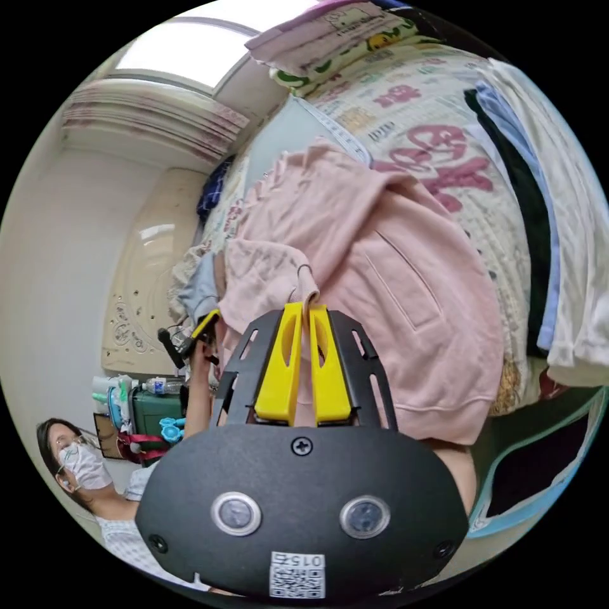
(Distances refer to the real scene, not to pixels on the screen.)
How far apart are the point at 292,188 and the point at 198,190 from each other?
7.968 feet

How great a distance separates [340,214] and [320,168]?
23.1cm

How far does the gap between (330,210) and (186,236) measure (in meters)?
2.11

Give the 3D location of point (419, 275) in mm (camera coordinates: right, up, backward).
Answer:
(204, 58, -262)

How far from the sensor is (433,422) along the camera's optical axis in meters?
0.20

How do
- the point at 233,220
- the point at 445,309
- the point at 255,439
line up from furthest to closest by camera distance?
the point at 233,220, the point at 445,309, the point at 255,439

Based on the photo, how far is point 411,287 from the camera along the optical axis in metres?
0.27

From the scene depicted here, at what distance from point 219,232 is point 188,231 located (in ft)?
3.18

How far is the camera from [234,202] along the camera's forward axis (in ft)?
3.92

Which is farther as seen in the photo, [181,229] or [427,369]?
[181,229]

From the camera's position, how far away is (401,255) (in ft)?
0.95

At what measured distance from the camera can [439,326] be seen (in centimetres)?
22.6

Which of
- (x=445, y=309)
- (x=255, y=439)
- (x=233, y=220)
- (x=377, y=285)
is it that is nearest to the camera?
(x=255, y=439)

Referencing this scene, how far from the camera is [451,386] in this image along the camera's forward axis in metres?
0.20

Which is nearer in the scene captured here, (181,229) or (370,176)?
(370,176)

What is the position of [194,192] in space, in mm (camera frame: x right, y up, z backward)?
(-1521, 1674, -1982)

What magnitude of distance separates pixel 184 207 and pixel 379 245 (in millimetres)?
2611

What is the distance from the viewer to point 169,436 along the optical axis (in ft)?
2.62

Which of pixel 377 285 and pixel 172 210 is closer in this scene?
pixel 377 285

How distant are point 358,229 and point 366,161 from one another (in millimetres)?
273

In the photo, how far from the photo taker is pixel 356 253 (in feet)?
1.15

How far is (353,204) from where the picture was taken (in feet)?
1.19

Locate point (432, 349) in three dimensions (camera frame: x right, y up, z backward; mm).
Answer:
(204, -61, -226)
